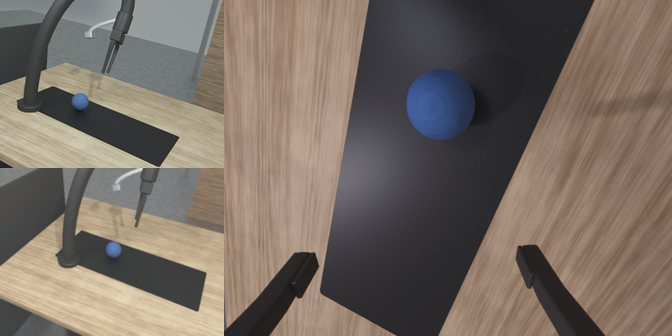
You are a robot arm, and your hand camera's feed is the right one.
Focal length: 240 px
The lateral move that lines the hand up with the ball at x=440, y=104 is 1.5 cm right.
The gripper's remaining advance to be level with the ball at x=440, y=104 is 10.5 cm.
